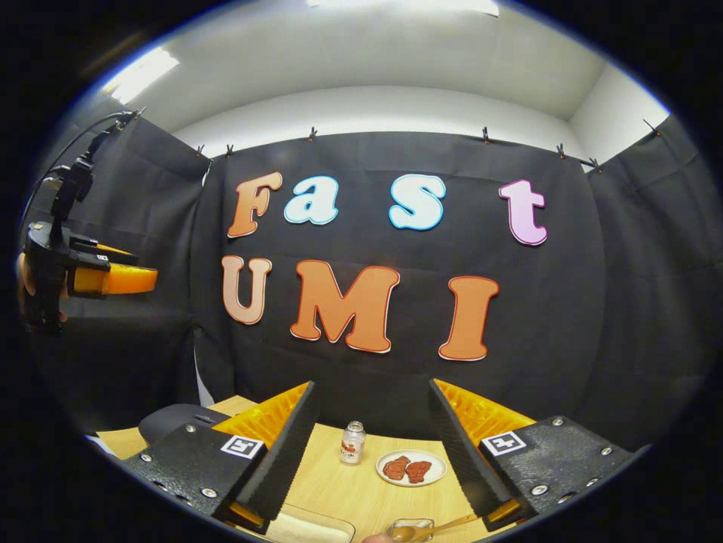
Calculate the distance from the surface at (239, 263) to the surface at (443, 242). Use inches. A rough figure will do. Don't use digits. Thirty-one inches
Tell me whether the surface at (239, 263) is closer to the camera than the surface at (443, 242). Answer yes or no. No
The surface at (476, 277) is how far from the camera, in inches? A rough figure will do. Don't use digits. Twenty-seven inches
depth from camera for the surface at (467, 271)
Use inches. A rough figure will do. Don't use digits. Twenty-eight inches
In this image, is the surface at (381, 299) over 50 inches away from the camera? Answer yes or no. No
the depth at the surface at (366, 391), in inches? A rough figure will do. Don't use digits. Twenty-nine inches
